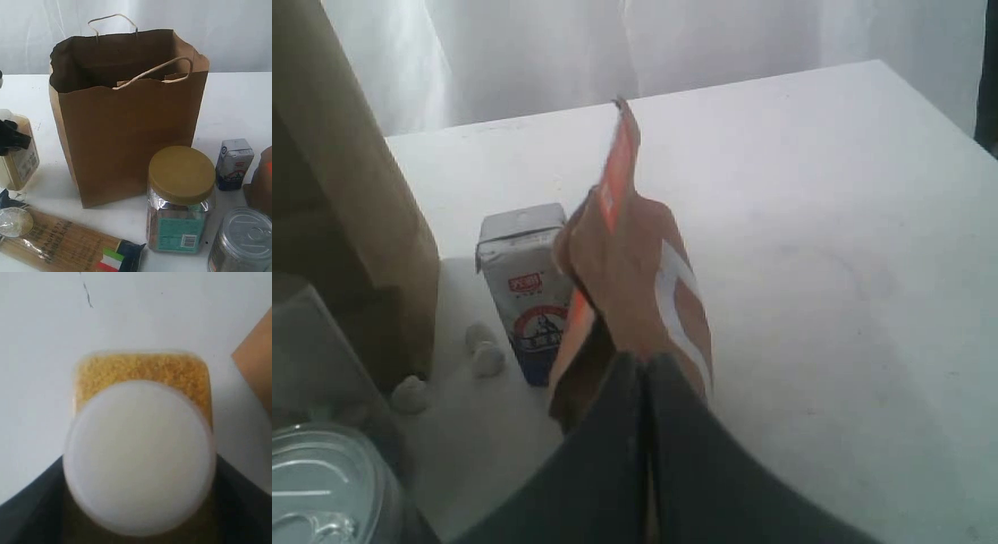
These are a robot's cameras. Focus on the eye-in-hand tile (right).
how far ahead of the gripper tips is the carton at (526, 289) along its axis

17.5 centimeters along the approach axis.

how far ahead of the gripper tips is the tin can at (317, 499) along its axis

3.4 centimeters along the approach axis.

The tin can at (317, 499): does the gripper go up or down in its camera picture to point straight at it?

Down.

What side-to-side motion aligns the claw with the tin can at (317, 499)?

My estimate is 9.7 centimeters to the left.

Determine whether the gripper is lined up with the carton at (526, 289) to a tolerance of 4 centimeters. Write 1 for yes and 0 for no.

0

